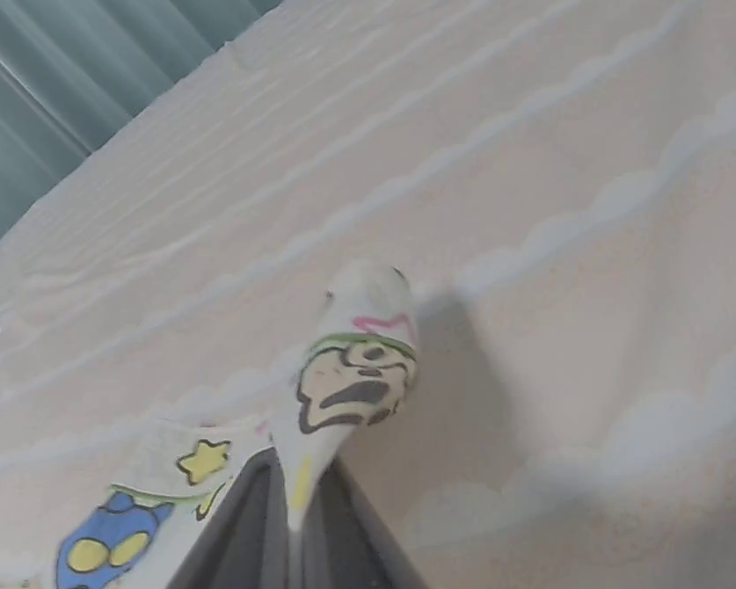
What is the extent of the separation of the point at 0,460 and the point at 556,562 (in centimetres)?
37.0

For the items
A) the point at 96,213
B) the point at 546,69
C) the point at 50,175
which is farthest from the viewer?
the point at 50,175

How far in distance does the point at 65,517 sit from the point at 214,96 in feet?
1.88

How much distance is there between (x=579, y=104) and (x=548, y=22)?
88 millimetres

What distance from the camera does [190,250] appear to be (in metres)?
0.31

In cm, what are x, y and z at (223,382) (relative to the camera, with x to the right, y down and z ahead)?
(-6.5, 4.2, 20.5)

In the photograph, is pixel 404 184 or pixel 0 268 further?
pixel 0 268

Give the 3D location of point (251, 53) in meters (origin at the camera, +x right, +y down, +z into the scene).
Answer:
(-0.180, -0.389, 0.653)

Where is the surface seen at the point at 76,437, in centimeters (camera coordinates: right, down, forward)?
(-17.2, 9.4, 24.0)

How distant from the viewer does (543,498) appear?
11.4 cm

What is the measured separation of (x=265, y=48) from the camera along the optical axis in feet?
2.00

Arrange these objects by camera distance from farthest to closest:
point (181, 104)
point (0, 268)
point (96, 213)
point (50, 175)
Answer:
1. point (50, 175)
2. point (0, 268)
3. point (181, 104)
4. point (96, 213)

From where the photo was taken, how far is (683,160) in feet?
0.46

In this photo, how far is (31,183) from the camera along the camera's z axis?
1.32 meters

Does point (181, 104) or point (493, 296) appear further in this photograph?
point (181, 104)

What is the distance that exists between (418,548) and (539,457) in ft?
0.13

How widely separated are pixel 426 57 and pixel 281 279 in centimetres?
18.6

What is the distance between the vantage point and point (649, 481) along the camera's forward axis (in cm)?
10.3

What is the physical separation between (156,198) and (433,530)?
1.395 ft

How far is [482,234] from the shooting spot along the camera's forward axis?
6.94 inches

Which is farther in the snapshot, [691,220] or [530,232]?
[530,232]

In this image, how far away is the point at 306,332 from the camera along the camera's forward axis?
0.662 ft

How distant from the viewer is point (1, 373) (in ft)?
1.29
